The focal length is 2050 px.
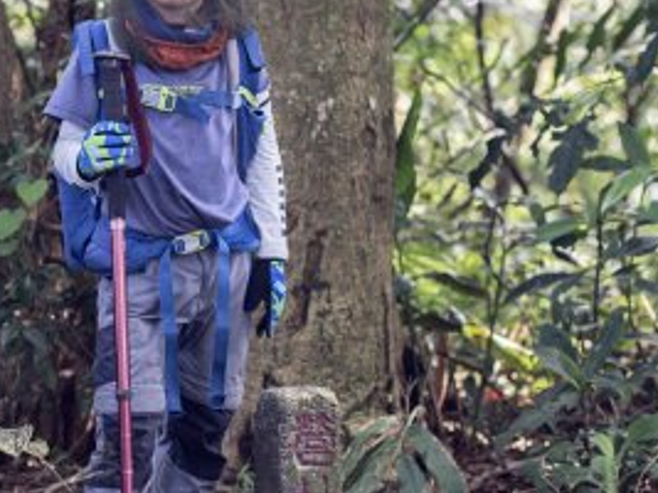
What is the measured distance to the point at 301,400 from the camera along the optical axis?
4348 mm

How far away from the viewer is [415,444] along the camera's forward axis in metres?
5.07

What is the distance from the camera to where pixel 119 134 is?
423 centimetres

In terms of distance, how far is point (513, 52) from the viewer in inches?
402

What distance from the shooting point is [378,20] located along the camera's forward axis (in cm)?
537

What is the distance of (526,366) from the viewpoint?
634 centimetres

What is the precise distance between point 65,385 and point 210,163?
1.26 meters

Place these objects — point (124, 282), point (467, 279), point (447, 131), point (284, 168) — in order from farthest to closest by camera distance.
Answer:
1. point (447, 131)
2. point (467, 279)
3. point (284, 168)
4. point (124, 282)

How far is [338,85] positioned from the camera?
5305mm

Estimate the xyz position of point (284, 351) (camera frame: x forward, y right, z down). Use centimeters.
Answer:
(530, -11, 27)

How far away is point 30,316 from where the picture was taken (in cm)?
536

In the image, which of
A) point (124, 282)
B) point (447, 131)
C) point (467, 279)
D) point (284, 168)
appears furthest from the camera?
point (447, 131)

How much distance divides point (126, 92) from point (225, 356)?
2.06 ft

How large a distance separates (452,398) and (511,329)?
1.06 metres

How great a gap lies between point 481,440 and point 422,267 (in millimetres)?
749

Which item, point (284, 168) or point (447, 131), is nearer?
point (284, 168)

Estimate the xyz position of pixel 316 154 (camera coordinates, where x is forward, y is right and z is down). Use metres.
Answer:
(5.28, -0.03, -0.24)

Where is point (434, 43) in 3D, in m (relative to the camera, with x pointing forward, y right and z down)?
(7.55, 0.39, -0.74)

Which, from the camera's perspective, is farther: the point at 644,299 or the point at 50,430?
the point at 644,299

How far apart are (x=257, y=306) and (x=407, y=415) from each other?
719mm

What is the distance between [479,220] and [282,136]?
2.29 m

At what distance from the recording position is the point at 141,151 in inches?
170
